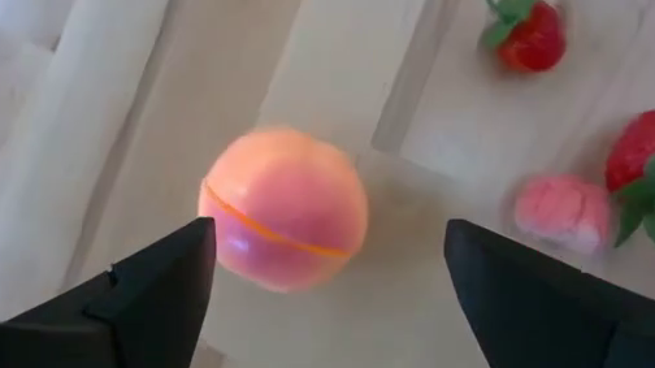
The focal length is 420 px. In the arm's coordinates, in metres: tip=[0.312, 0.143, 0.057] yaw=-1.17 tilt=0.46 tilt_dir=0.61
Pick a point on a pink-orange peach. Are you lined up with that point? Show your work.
Pink-orange peach: at (283, 207)
Spot straight below the gripper: (333, 231)
Gap right in the image: about -0.015 m
Gap up in the image: about 0.008 m
Image right, in the arm's axes = (cos(yaw), sin(yaw)) = (cos(-1.17), sin(-1.17)) = (0.390, -0.921)
Image up, in the arm's axes = (-sin(yaw), cos(yaw)) = (0.921, 0.390)
Move = gap right * image right + gap up * image up = -0.015 * (0.390, -0.921) + 0.008 * (0.921, 0.390) = (0.002, 0.017) m
New position = tip + move = (0.312, 0.143) + (0.002, 0.017) = (0.314, 0.160) m
Distance to move = sqrt(0.002^2 + 0.017^2) = 0.017 m
Lined up (within 0.02 m)? 0.017 < 0.02, so yes
